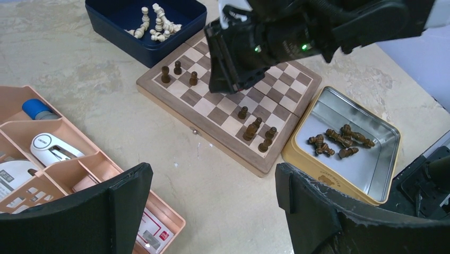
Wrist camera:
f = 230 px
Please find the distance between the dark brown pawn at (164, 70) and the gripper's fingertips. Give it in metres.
Roughly 0.302 m
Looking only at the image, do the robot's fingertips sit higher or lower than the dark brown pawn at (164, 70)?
Lower
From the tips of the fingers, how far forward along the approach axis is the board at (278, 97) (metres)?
Roughly 0.281 m
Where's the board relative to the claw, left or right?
Right
